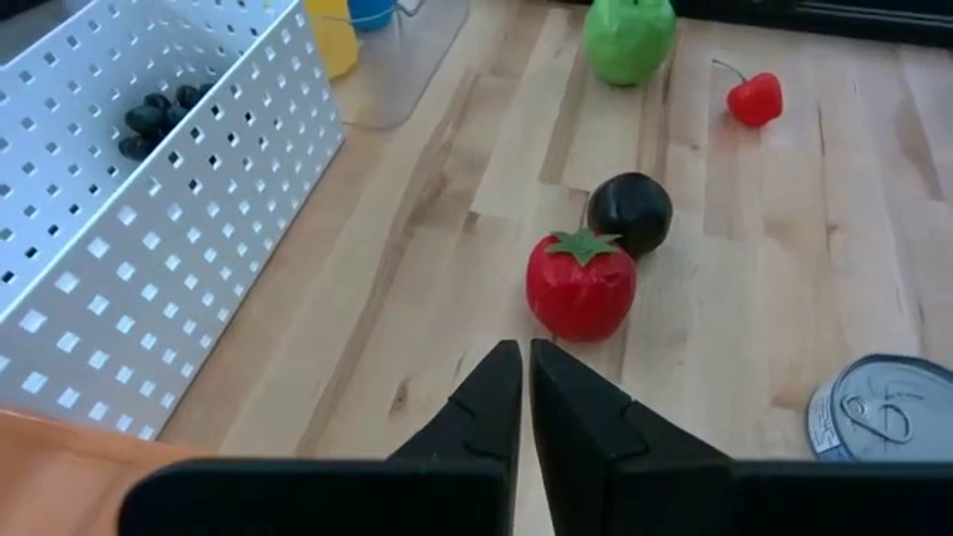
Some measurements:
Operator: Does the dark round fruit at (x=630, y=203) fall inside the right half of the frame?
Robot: yes
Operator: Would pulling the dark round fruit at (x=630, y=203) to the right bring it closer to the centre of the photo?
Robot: no
